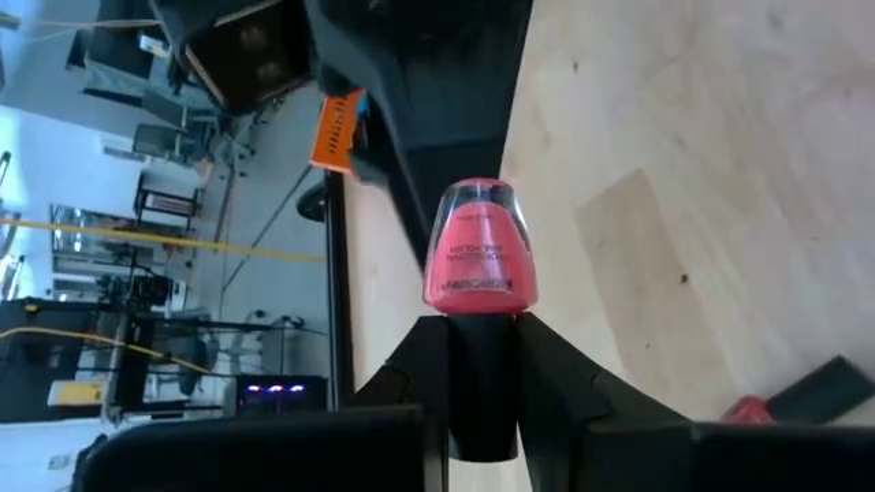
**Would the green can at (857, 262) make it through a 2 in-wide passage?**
I don't see a green can.

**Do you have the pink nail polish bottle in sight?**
Yes

